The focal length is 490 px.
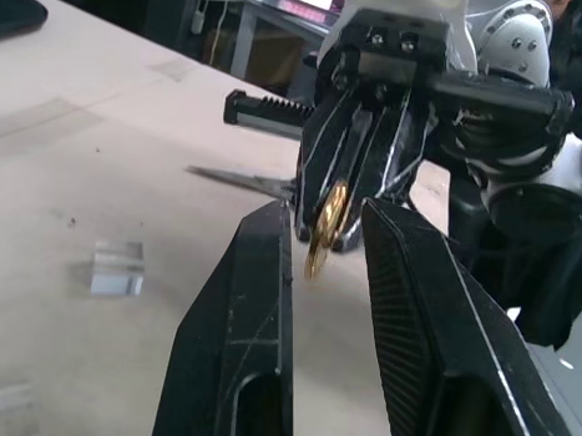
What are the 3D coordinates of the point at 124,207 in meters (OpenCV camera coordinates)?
(-0.119, -0.008, 0.350)

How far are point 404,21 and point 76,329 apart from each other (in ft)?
0.706

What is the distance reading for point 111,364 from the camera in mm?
246

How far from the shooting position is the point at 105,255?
11.27 inches

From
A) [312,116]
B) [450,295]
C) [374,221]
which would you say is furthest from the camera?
[312,116]

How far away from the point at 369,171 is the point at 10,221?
262mm

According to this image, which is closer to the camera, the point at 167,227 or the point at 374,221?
the point at 374,221

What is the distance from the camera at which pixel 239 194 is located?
0.419 metres

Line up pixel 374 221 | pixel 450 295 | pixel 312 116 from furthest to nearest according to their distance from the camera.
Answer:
1. pixel 312 116
2. pixel 374 221
3. pixel 450 295

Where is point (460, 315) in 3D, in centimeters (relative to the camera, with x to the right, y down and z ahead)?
(2.2, 1.3, 6.5)

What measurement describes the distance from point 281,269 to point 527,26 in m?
0.225

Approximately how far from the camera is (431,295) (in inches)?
2.66

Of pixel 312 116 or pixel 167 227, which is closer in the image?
pixel 312 116

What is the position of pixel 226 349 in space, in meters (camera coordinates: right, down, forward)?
(-0.008, 0.016, 0.063)

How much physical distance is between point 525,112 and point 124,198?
0.920 feet

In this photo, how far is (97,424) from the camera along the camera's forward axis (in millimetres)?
219

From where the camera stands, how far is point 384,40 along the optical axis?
0.157m

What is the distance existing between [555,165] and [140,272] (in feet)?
0.859

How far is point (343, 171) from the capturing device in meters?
0.125

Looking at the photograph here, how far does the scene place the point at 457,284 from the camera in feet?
0.230

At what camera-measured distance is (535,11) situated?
9.38 inches

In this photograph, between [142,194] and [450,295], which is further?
[142,194]

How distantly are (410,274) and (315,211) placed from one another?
4.5cm
